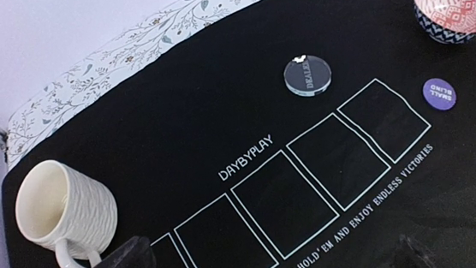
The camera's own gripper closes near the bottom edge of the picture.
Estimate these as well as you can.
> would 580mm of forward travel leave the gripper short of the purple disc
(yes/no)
no
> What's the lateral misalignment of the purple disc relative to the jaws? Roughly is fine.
right 212mm
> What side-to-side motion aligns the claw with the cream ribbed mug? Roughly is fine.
left 196mm
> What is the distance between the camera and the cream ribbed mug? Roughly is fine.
218mm
